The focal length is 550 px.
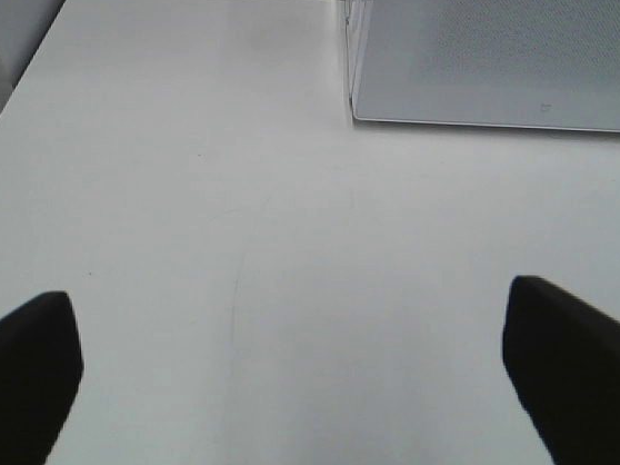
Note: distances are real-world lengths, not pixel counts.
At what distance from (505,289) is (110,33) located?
1.671ft

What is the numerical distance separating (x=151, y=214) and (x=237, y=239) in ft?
0.26

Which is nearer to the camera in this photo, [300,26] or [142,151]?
[142,151]

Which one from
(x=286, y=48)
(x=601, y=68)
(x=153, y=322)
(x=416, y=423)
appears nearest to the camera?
(x=416, y=423)

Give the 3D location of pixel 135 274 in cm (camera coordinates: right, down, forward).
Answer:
(-13.7, 3.3, 42.7)

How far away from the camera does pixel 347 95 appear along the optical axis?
1.896 ft

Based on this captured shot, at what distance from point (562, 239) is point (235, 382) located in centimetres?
29.4

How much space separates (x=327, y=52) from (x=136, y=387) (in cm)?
42.1

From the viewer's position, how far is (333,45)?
63.3 centimetres

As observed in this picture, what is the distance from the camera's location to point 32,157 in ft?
1.64

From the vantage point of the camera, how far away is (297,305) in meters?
0.42

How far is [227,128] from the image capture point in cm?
53.6

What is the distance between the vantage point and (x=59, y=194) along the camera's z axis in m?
0.47

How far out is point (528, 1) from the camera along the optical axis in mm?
430

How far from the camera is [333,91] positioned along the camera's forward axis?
57.9 centimetres

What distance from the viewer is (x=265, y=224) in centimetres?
46.5

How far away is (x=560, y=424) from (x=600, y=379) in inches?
0.67

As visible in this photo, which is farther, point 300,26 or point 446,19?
point 300,26

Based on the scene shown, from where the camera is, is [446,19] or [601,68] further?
[601,68]

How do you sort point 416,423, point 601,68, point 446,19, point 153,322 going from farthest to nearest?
point 601,68
point 446,19
point 153,322
point 416,423

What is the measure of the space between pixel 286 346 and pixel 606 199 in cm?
31.9

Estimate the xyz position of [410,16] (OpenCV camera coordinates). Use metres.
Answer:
(0.080, -0.173, 0.437)

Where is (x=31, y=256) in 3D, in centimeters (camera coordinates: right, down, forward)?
(-22.1, 1.9, 43.3)
